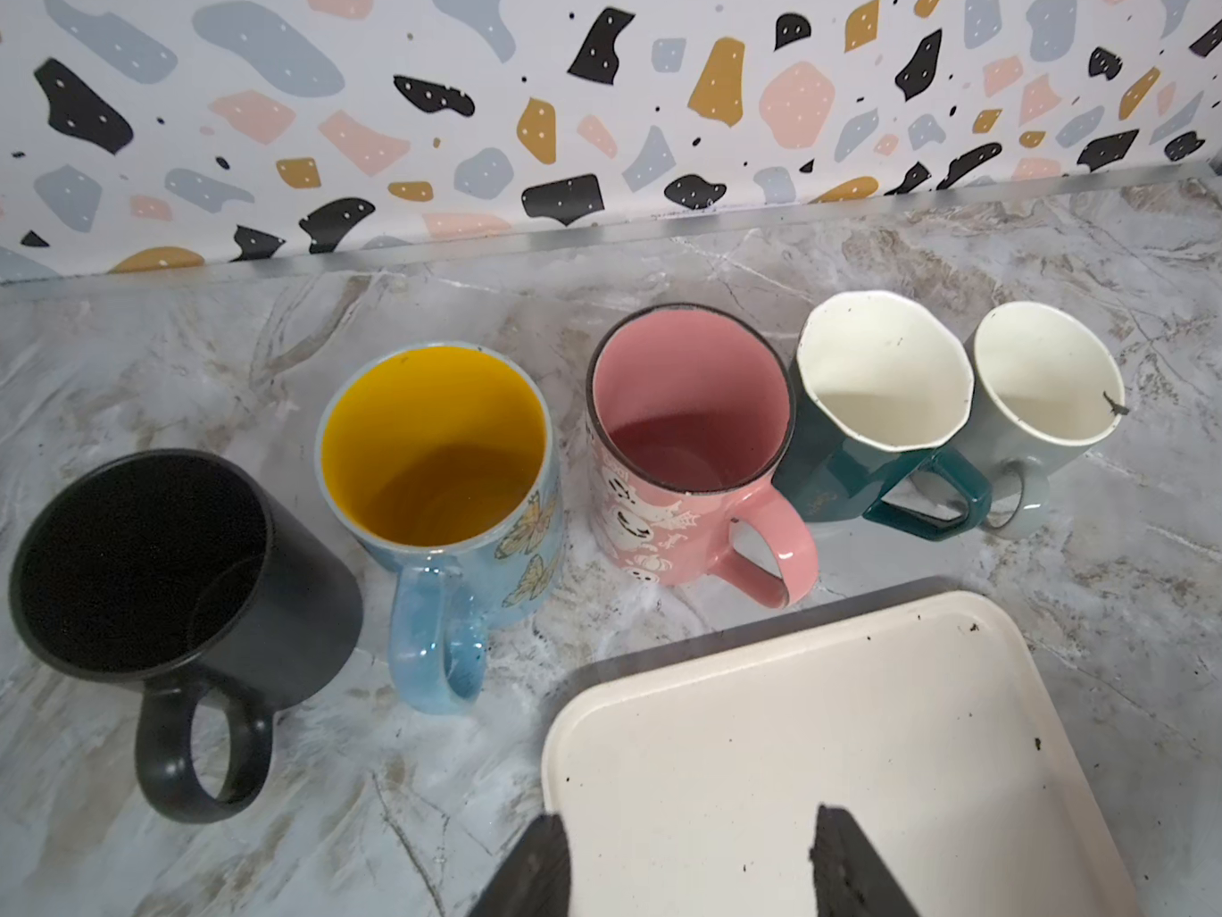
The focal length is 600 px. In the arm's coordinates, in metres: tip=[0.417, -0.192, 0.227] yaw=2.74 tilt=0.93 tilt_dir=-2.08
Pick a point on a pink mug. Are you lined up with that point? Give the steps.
Pink mug: pixel (692, 406)
Going straight down, the gripper lands at: (625, 836)
Gap right in the picture ≈ 0.023 m
Gap up in the picture ≈ 0.184 m
Picture right, in the arm's axes = (cos(yaw), sin(yaw)) = (cos(2.74), sin(2.74)) = (-0.920, 0.391)
Picture up, in the arm's axes = (-sin(yaw), cos(yaw)) = (-0.391, -0.920)
Move = gap right × picture right + gap up × picture up = 0.023 × (-0.920, 0.391) + 0.184 × (-0.391, -0.920) = (-0.093, -0.160) m
New position = tip + move = (0.417, -0.192) + (-0.093, -0.160) = (0.324, -0.352) m
Length of the move = √((-0.093)² + (-0.160)²) = 0.185 m
Lined up (within 0.02 m)? 0.185 ≥ 0.02, so no
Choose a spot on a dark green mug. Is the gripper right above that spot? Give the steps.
Dark green mug: pixel (882, 377)
Going straight down, the gripper lands at: (625, 836)
Gap right in the picture ≈ 0.122 m
Gap up in the picture ≈ 0.199 m
Picture right, in the arm's axes = (cos(yaw), sin(yaw)) = (cos(2.74), sin(2.74)) = (-0.920, 0.391)
Picture up, in the arm's axes = (-sin(yaw), cos(yaw)) = (-0.391, -0.920)
Move = gap right × picture right + gap up × picture up = 0.122 × (-0.920, 0.391) + 0.199 × (-0.391, -0.920) = (-0.190, -0.135) m
New position = tip + move = (0.417, -0.192) + (-0.190, -0.135) = (0.227, -0.327) m
Length of the move = √((-0.190)² + (-0.135)²) = 0.233 m
Lined up (within 0.02 m)? 0.233 ≥ 0.02, so no
